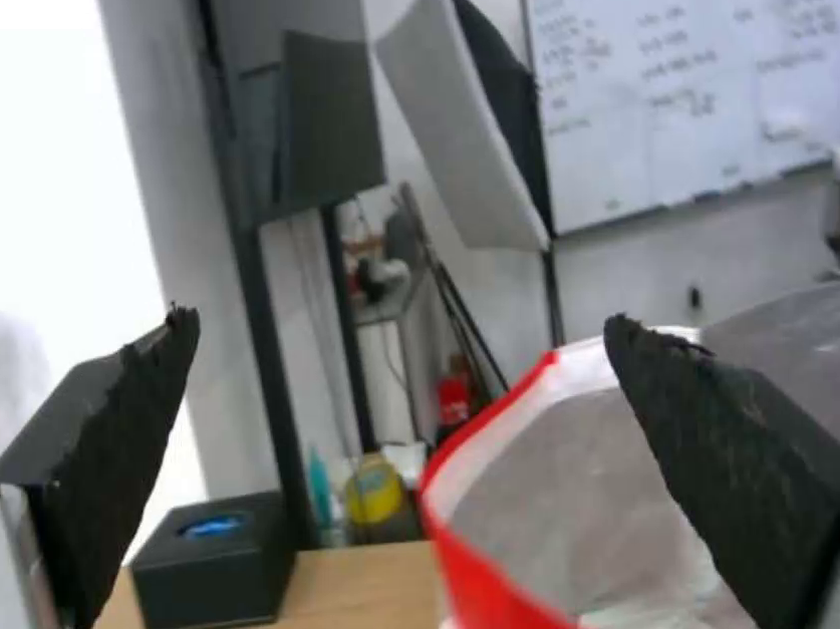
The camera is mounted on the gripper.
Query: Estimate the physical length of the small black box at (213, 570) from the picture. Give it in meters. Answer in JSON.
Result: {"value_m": 0.223}
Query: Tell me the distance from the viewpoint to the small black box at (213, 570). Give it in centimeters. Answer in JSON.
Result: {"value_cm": 64.6}
